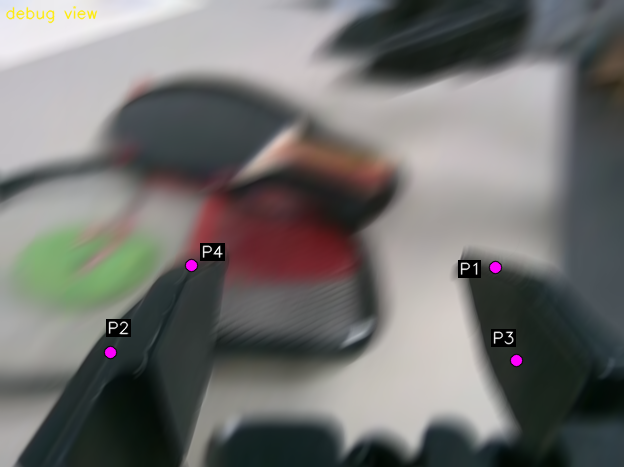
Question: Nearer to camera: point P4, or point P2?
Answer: point P2

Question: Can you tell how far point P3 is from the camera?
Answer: ~8 centimetres

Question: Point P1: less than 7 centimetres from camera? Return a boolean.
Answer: false

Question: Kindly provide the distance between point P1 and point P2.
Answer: ~8 centimetres

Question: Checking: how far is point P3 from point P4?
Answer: ~7 centimetres

